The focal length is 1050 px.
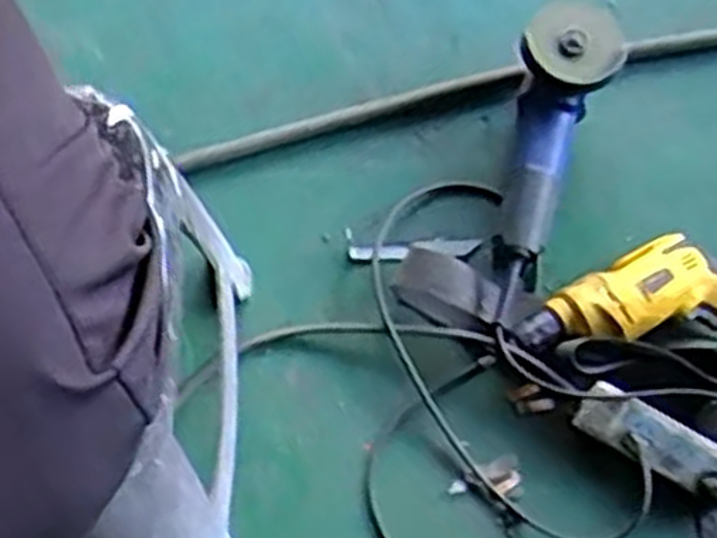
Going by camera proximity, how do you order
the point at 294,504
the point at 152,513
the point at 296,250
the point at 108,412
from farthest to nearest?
the point at 296,250, the point at 294,504, the point at 152,513, the point at 108,412

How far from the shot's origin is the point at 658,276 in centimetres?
107.3

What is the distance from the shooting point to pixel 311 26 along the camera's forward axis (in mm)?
1220

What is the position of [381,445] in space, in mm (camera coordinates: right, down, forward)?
(22, 176, 1054)

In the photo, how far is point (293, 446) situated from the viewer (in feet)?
3.468

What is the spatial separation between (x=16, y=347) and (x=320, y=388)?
0.858 metres

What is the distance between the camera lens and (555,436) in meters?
1.067

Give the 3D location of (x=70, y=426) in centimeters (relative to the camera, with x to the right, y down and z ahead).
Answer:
(-6.7, 3.7, 23.9)

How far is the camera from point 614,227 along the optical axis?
1230 millimetres

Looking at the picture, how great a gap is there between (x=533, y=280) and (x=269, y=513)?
361 mm

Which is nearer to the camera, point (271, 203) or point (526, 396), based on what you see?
point (526, 396)

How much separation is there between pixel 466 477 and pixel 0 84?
0.844 m

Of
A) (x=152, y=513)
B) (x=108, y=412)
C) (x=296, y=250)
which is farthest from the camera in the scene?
(x=296, y=250)

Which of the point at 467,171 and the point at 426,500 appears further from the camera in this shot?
the point at 467,171

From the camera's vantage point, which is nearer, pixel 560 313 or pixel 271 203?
pixel 560 313

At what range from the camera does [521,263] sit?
3.598 feet

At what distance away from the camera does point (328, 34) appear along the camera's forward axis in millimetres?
1213

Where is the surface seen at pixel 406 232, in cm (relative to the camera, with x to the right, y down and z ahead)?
(5.1, -4.0, 113.6)

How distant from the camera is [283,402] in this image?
1.071m

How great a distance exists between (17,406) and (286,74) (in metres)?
1.025

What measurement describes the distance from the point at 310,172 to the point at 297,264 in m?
0.106

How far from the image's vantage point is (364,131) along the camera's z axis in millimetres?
1189

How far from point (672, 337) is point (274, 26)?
0.558 meters
